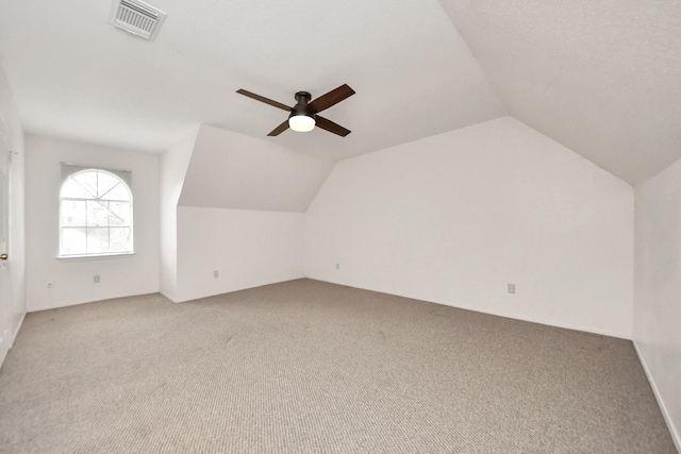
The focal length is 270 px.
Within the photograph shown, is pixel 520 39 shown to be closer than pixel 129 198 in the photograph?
Yes

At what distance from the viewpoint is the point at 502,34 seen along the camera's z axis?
5.13ft

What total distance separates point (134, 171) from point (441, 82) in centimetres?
463

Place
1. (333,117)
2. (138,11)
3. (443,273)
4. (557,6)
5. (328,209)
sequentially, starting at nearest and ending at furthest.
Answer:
(557,6) → (138,11) → (333,117) → (443,273) → (328,209)

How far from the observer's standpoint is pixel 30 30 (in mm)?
1716

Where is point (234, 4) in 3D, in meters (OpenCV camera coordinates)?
(-0.62, -1.29, 1.56)

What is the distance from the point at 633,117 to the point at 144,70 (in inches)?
132

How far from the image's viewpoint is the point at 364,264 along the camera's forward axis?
4.83 m

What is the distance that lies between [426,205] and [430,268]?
94 centimetres

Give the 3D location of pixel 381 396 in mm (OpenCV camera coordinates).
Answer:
(274, 1132, 1799)

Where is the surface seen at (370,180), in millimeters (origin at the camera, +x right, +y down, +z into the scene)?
(531, -820, 4707)

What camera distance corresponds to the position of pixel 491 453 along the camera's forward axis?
135 centimetres

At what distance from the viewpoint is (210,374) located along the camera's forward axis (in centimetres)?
205

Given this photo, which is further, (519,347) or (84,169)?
(84,169)

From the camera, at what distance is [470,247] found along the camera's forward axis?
143 inches

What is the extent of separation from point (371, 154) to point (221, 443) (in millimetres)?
4242

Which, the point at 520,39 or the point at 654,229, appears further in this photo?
the point at 654,229

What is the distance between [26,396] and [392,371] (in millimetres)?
2509

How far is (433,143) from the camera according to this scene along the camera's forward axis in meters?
3.96

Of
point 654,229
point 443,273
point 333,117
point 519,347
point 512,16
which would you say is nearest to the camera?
point 512,16

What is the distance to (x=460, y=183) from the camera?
3729 mm

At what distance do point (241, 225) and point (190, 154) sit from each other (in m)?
1.57

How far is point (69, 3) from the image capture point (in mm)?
1532
